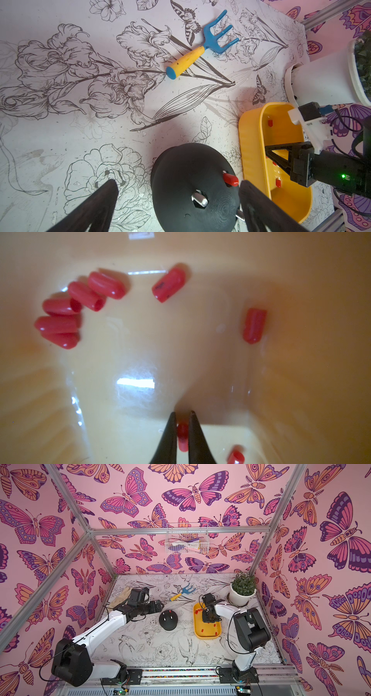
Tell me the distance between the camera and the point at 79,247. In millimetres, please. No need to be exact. approx. 73 mm
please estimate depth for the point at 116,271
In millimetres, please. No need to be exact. approx. 73 mm
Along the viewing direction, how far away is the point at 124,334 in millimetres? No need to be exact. approx. 84 mm
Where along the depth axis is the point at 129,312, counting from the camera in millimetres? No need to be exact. approx. 80 mm
